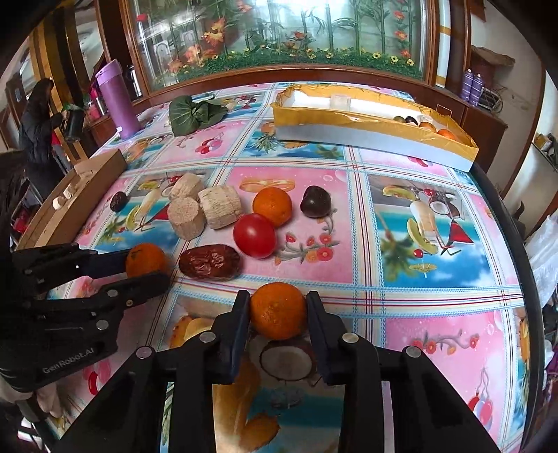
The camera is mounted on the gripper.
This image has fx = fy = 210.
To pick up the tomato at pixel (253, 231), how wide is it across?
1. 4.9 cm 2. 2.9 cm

2.

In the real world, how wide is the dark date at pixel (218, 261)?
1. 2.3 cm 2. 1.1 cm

1.

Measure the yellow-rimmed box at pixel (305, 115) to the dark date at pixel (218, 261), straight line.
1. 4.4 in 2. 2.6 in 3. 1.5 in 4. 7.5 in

4.

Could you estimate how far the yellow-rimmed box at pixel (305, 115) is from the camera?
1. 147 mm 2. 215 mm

2.

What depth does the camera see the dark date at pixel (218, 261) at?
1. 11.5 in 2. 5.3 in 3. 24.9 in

2.

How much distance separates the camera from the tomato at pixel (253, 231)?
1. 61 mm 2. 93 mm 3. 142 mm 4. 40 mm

3.

